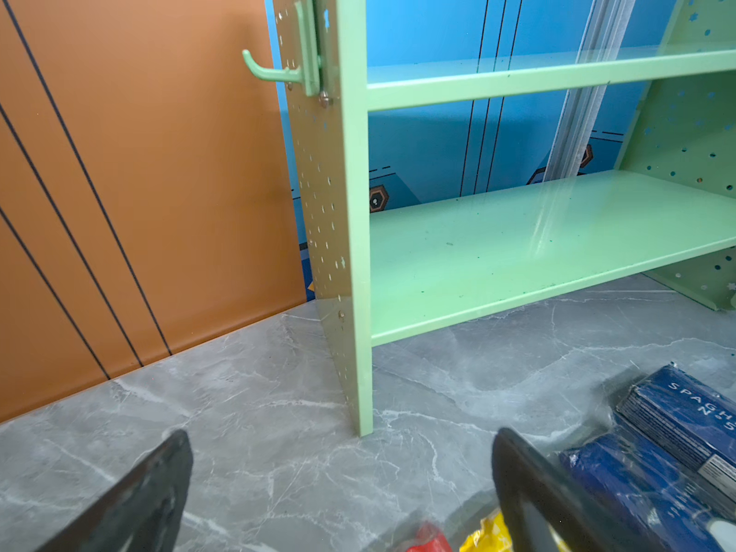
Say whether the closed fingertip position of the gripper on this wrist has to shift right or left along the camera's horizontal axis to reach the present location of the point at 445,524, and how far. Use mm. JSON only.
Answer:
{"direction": "right", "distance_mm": 67}

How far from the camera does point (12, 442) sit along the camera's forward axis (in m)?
0.285

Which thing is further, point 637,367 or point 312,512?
point 637,367

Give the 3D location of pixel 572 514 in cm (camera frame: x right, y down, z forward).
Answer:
(4.3, 4.7, 7.0)

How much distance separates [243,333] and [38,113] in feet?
0.946

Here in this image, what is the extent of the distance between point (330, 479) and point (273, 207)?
0.295m

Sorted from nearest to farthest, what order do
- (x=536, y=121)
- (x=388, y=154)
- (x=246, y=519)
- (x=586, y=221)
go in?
(x=246, y=519), (x=586, y=221), (x=388, y=154), (x=536, y=121)

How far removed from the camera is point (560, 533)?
0.073 metres

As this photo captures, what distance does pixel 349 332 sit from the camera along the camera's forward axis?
24.1 cm

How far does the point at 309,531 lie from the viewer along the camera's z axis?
0.239m

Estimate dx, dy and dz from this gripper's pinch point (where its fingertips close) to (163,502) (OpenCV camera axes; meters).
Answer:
(-0.043, 0.004, -0.020)

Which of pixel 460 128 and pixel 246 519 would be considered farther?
pixel 460 128

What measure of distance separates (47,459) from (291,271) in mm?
315

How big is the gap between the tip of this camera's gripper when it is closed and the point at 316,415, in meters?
0.242

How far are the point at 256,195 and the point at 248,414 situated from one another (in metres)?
0.239

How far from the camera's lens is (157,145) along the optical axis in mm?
299

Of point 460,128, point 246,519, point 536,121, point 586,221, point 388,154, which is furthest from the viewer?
point 536,121

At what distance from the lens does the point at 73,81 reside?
24.5cm

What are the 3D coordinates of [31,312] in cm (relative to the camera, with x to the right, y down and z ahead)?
(-35.6, 3.6, 29.7)

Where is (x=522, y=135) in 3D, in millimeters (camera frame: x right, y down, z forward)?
(290, -251, 609)

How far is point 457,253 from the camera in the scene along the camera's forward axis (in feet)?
1.039

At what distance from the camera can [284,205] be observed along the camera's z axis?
40.5 cm

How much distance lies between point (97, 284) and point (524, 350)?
0.498 meters

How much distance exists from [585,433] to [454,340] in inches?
5.72

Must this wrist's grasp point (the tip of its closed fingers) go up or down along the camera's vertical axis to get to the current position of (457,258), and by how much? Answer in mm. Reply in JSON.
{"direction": "up", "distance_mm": 65}

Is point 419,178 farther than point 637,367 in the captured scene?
Yes

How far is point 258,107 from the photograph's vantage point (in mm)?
336
